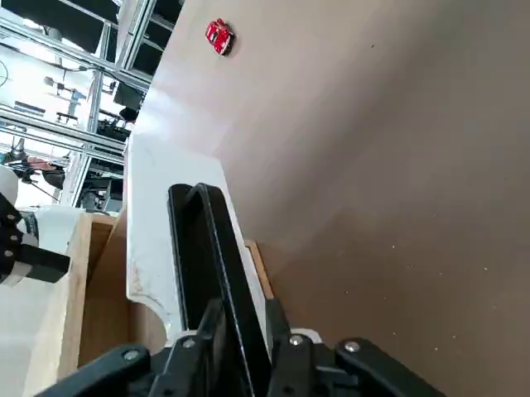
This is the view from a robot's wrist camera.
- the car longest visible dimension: 72 millimeters
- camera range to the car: 644 millimeters
